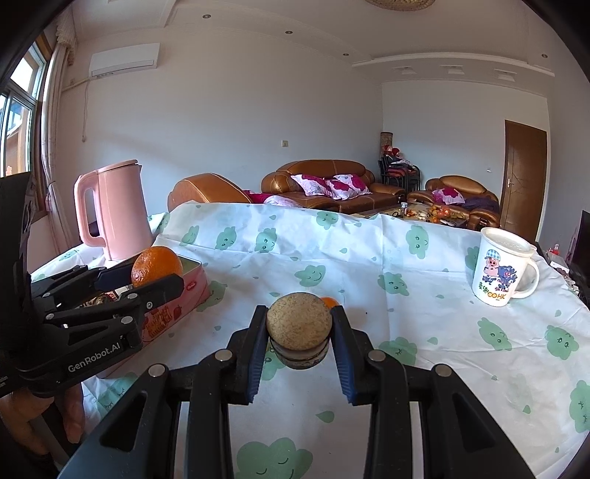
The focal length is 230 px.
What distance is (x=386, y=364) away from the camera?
0.225 ft

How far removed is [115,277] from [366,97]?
476.7cm

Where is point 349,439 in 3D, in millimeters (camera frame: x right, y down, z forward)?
(37, 134, 119)

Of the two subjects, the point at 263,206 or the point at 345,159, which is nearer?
the point at 263,206

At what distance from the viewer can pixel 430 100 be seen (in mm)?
3004

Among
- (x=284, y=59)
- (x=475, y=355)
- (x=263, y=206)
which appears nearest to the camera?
(x=475, y=355)

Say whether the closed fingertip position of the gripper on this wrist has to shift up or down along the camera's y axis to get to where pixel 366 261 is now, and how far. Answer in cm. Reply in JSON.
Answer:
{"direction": "up", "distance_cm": 2.4}

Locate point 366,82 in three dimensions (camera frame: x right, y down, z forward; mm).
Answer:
(1342, -3363, 3345)

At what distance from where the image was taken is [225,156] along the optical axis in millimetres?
2398

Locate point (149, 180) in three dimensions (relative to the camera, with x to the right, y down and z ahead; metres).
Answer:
(-1.571, -0.778, 1.927)

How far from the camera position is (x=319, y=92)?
9.381 ft

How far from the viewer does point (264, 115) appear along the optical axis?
2505mm

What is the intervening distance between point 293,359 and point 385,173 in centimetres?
428.8

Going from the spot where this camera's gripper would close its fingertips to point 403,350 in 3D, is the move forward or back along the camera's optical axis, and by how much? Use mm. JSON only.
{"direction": "forward", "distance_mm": 63}

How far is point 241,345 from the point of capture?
8.5cm

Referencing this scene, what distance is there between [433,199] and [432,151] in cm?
132.4

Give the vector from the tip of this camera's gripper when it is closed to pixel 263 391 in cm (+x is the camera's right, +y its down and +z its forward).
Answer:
(-3.0, 7.9, 3.4)

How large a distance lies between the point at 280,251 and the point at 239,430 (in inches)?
12.43

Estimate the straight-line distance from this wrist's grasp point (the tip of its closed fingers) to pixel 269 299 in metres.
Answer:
0.162

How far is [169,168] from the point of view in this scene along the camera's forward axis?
2029 mm

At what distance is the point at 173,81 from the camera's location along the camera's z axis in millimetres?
1658

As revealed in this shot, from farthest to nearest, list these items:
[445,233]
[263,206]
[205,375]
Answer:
[263,206] > [445,233] > [205,375]

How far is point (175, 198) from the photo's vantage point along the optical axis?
157.6cm

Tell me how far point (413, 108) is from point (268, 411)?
4.929m

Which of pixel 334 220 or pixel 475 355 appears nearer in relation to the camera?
pixel 475 355

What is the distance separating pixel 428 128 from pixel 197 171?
4.000m

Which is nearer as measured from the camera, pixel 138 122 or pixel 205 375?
pixel 205 375
